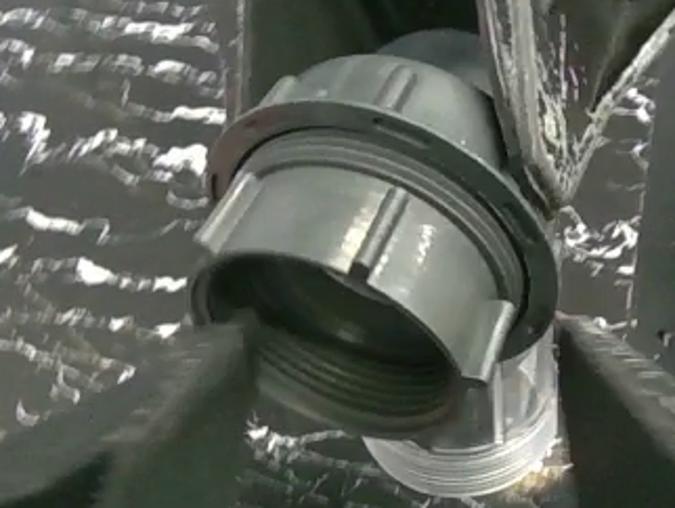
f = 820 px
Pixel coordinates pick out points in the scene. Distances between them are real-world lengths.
| distance point (154, 70) to point (556, 1) | 25.1 inches |
| camera distance point (154, 70) minus point (655, 24) | 22.5 inches |
| shallower of point (160, 397) and point (382, 477) | point (160, 397) |
